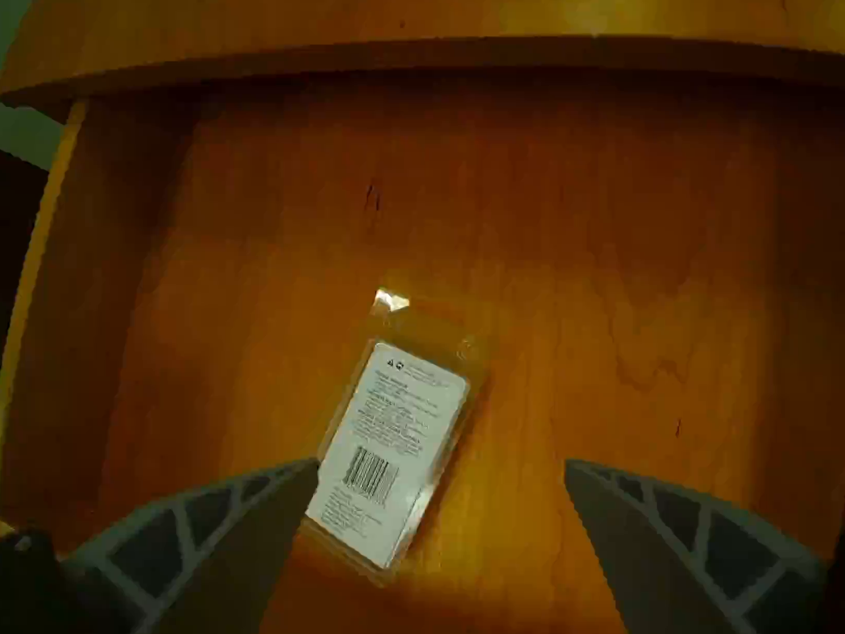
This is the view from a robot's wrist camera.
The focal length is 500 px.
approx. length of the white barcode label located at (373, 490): 10 cm
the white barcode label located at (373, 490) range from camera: 24 cm
